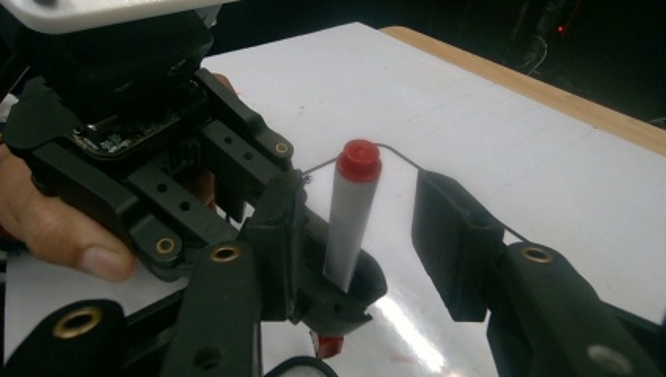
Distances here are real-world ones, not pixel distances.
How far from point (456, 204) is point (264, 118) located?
0.298 m

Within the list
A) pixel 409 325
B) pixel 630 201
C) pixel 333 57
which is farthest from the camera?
pixel 333 57

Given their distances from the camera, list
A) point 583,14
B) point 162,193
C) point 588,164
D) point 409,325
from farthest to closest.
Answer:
point 583,14
point 588,164
point 409,325
point 162,193

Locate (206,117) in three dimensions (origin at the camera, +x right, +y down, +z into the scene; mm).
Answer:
(-50, -29, 136)

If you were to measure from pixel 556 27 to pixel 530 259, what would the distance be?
1.940m

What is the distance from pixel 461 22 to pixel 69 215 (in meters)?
1.549

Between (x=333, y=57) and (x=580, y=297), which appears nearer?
(x=580, y=297)

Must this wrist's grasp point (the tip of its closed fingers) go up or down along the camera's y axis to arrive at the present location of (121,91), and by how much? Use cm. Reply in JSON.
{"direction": "up", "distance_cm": 3.6}

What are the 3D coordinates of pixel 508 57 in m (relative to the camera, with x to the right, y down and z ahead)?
(0.815, -0.610, 1.563)

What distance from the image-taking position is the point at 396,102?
0.379 metres

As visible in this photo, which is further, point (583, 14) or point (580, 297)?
point (583, 14)

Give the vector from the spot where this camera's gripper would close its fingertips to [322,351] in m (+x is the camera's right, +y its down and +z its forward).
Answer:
(-0.013, 0.060, 0.031)

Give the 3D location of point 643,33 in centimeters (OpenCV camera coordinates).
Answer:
(116.4, -58.2, 126.9)

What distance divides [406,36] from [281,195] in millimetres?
573

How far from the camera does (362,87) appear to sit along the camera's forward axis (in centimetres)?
40.5

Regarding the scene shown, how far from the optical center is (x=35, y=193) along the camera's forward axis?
0.386 feet

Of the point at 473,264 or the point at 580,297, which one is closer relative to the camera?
the point at 580,297

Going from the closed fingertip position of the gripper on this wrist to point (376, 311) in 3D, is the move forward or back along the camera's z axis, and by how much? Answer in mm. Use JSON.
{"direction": "forward", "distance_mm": 82}

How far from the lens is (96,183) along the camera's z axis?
10.5cm

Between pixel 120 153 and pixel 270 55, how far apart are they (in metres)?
0.401

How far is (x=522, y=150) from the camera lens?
1.041 ft

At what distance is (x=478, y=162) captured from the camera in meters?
0.302

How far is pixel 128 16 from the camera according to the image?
0.254 feet

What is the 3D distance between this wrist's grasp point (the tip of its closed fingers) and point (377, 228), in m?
0.132

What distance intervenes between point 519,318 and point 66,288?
241mm

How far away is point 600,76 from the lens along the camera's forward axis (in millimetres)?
1424

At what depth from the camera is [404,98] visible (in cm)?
38.7
